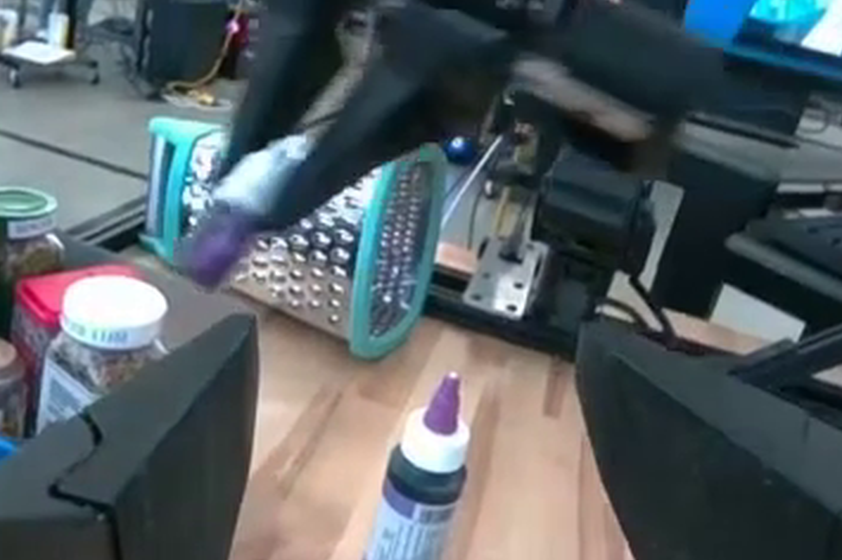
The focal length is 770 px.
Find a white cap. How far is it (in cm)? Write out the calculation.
Location: (115, 304)
Endpoints: (62, 313), (164, 313)
Size in the image = 164 - 62 = 102 px
Physical size ≈ 4.3 cm
Depth = focal length * physical size / size in the image = 770 * 4.3 / 102 = 32.5 cm
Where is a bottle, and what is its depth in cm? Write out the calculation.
Location: (425, 471)
Endpoints: (384, 486), (455, 507)
Size in the image = sqrt((455 - 384)^2 + (507 - 486)^2) = 74 px
Physical size ≈ 3.1 cm
Depth = focal length * physical size / size in the image = 770 * 3.1 / 74 = 32.3 cm
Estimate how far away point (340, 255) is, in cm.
52.0
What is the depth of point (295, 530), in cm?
38.6
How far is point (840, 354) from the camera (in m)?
0.56
